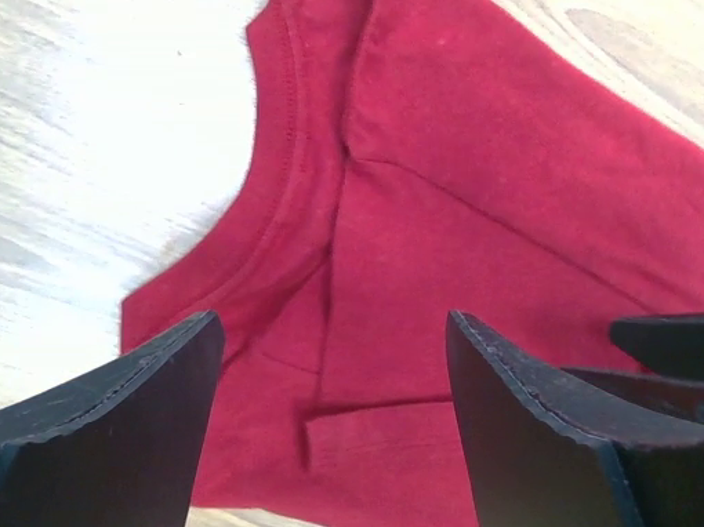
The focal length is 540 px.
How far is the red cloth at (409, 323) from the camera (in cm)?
26.1
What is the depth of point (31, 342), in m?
0.227
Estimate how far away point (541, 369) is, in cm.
10.0
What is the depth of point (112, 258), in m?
0.231
